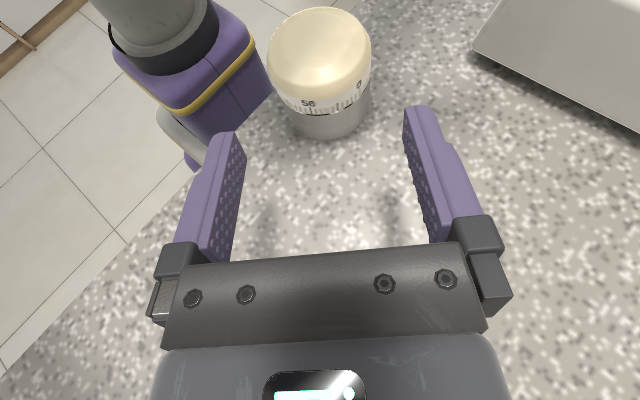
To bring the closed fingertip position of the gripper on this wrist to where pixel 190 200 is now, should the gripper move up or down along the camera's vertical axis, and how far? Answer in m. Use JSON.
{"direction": "down", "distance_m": 0.028}

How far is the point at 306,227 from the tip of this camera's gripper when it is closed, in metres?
0.086

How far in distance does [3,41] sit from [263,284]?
222.4 cm

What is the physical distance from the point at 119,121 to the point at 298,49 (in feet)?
5.008

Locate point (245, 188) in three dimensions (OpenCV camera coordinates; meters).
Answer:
(-0.053, -0.008, 0.214)

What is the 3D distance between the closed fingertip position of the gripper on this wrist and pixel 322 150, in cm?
8.7

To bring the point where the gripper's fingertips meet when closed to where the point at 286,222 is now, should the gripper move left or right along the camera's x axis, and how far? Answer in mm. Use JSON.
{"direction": "left", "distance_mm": 23}

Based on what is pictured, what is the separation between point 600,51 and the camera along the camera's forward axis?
0.157 m

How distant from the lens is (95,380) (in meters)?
0.190

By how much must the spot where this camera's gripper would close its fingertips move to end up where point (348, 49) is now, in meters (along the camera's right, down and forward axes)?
(0.015, -0.053, 0.034)

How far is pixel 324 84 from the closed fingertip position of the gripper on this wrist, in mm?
48

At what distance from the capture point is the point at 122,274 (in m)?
0.208

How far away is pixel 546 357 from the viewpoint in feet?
0.527

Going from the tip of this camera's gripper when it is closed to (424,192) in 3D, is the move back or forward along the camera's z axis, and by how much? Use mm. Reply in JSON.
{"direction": "back", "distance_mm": 31}

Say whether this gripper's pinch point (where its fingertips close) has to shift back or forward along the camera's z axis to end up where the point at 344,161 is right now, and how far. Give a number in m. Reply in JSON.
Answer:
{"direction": "forward", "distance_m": 0.082}

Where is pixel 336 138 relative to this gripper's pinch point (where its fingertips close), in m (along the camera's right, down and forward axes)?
(0.012, -0.016, 0.088)

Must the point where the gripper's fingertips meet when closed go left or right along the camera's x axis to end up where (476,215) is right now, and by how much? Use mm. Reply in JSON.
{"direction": "right", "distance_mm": 43}

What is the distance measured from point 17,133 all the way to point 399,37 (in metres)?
1.934

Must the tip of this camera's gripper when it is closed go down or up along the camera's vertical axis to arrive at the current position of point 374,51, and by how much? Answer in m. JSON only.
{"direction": "up", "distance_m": 0.088}

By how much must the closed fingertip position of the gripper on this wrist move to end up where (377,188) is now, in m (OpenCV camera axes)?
(0.039, 0.020, 0.073)
